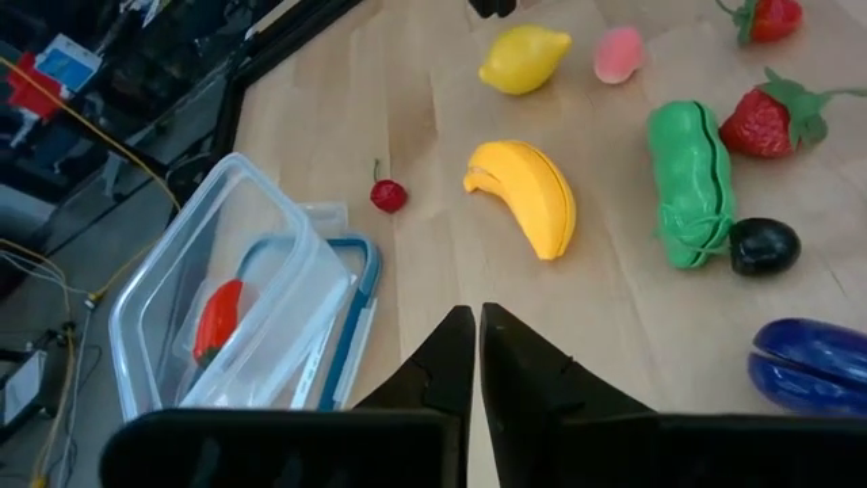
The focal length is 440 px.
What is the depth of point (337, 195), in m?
0.39
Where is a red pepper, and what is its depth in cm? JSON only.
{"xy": [218, 323], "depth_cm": 34.4}
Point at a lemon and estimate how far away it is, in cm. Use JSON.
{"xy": [531, 48], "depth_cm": 28.2}
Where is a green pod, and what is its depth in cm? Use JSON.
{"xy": [687, 149], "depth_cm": 20.5}
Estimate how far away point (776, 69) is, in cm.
22.4
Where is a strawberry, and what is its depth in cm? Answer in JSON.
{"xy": [775, 124], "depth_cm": 19.0}
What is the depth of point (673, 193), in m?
0.20
